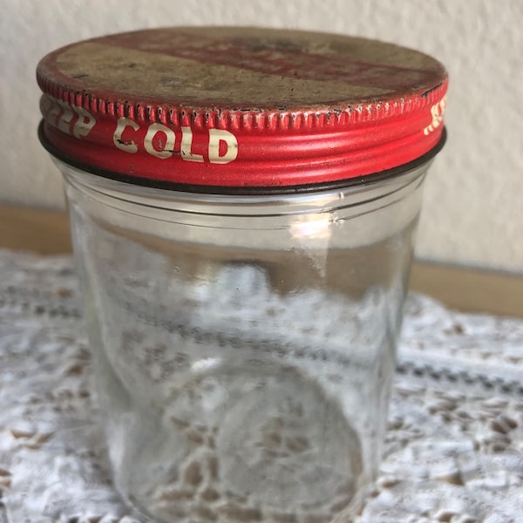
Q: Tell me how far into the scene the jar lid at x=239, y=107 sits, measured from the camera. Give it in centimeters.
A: Close to 16.2 centimeters.
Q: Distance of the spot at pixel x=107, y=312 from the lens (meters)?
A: Around 0.222 meters.
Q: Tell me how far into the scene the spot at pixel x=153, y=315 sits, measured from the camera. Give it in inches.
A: Estimated at 9.3 inches.
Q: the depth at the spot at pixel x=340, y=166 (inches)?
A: Somewhere near 6.6 inches.
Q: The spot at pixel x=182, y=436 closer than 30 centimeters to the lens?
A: Yes
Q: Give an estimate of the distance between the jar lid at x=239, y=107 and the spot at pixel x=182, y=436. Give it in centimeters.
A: About 10.4 centimeters, straight-line.
